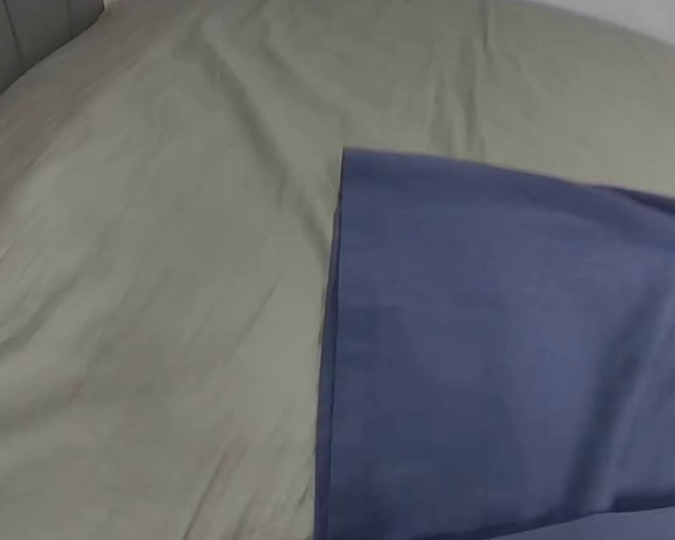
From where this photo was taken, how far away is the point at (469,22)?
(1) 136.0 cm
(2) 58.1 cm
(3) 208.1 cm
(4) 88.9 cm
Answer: 2
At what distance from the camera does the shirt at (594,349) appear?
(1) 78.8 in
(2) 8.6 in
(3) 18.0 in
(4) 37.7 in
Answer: 2
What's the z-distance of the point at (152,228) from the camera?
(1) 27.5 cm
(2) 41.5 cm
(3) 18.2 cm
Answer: 1
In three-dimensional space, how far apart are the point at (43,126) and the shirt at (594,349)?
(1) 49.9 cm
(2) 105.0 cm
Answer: 1
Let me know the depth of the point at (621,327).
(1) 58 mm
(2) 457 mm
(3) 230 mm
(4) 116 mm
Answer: 3
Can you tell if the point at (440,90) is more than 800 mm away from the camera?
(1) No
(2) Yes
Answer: 1
